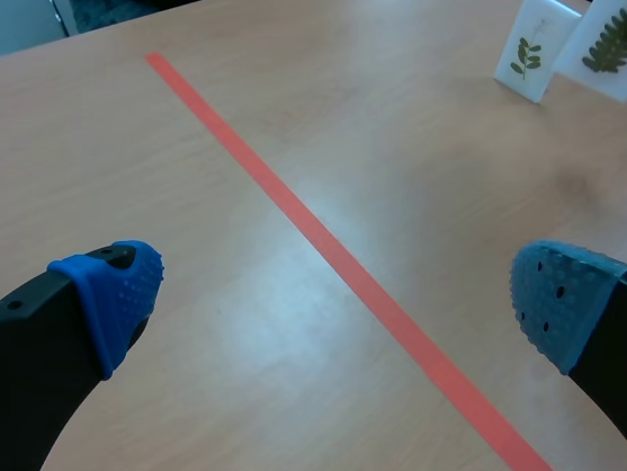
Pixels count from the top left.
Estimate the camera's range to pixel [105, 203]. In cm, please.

about 36.0 centimetres

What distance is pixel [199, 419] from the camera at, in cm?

about 26.5 centimetres

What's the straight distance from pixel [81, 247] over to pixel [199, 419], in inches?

about 6.5 inches

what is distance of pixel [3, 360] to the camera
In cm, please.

about 6.6 centimetres

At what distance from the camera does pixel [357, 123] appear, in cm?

about 42.8 centimetres

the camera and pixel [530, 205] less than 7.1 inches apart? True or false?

false

